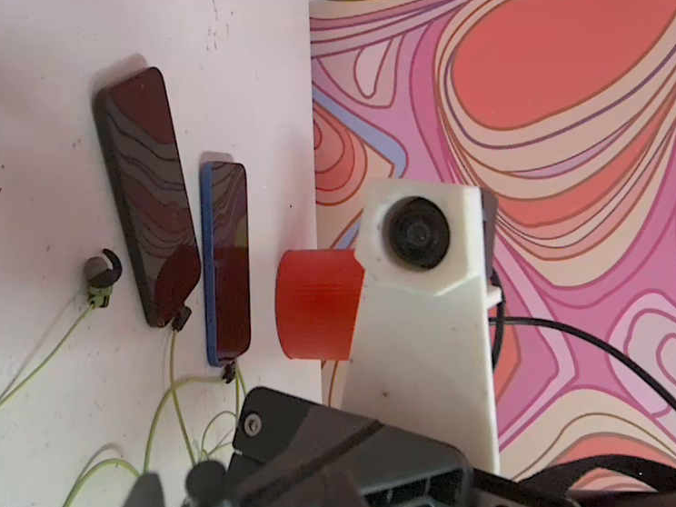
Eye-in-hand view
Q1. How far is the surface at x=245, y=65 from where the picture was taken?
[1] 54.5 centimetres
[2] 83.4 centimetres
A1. [1]

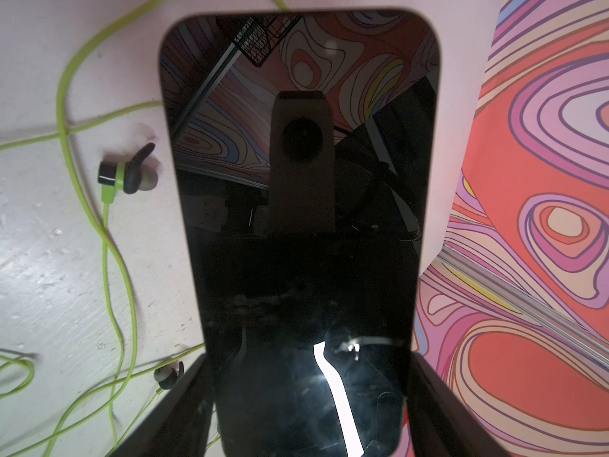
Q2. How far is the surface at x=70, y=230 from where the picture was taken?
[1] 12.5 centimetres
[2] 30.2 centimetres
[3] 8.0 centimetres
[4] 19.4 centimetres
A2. [1]

